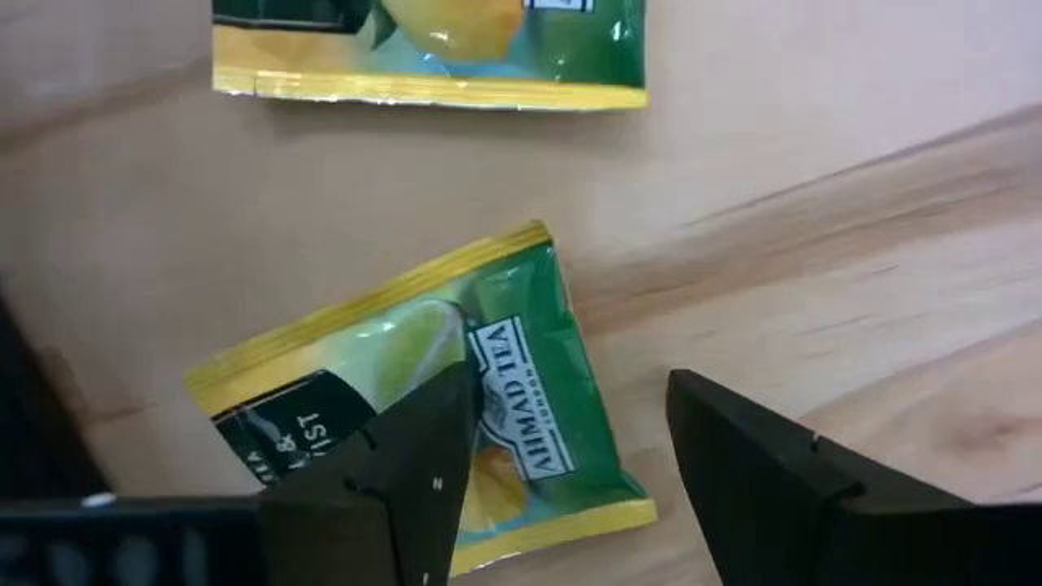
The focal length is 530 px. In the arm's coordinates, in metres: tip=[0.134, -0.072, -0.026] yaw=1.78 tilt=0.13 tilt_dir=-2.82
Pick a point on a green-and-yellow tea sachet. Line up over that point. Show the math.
Green-and-yellow tea sachet: pixel (407, 354)
Spot straight below the gripper: (574, 389)
Offset right in the image ~ -0.031 m
Offset up in the image ~ 0.014 m
Image right, in the arm's axes = (cos(yaw), sin(yaw)) = (cos(1.78), sin(1.78)) = (-0.208, 0.978)
Image up, in the arm's axes = (-sin(yaw), cos(yaw)) = (-0.978, -0.208)
Move = offset right * image right + offset up * image up = -0.031 * (-0.208, 0.978) + 0.014 * (-0.978, -0.208) = (-0.007, -0.033) m
New position = tip + move = (0.134, -0.072) + (-0.007, -0.033) = (0.127, -0.105) m
Length of the move = sqrt((-0.007)**2 + (-0.033)**2) = 0.034 m
Lined up before moving (within 0.02 m)? 0.034 >= 0.02, so no
